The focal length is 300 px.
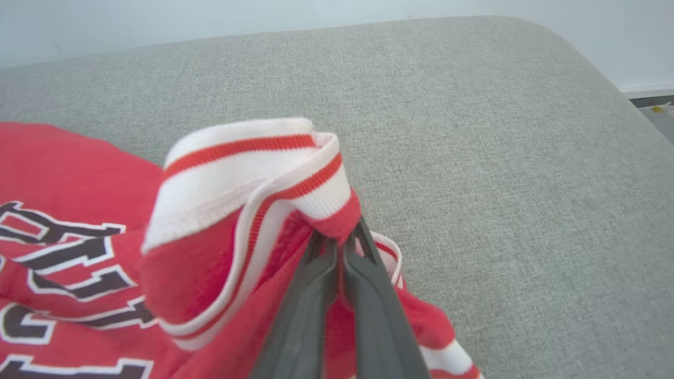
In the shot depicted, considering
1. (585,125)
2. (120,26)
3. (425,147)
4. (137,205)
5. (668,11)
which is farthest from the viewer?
(668,11)

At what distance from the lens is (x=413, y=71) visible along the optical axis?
23.7cm

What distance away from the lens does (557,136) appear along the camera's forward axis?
198 millimetres

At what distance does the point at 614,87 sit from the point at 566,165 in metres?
0.146

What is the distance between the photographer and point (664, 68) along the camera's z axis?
1.874ft

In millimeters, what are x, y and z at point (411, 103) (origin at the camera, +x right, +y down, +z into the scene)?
(53, -61, 213)

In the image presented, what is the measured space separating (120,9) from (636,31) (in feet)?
2.719

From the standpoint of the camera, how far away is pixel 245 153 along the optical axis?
0.288ft

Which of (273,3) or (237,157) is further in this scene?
(273,3)

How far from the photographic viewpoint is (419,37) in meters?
0.273

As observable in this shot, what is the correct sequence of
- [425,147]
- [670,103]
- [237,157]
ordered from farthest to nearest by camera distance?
[670,103], [425,147], [237,157]

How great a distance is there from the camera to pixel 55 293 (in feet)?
0.372

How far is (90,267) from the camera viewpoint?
11.3 centimetres

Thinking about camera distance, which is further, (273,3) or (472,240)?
(273,3)

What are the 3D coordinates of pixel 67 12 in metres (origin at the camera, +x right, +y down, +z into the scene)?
(-0.341, -0.225, 0.387)

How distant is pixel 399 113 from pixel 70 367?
212 mm

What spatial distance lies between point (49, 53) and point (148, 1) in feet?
0.549

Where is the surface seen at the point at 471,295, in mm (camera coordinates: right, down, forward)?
(65, 51, 135)

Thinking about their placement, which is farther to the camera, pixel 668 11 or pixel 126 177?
pixel 668 11

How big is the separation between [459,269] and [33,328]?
0.601 ft

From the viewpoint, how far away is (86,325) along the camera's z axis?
0.384 ft

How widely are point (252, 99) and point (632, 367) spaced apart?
0.262 m

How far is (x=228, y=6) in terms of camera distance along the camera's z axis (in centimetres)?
41.1
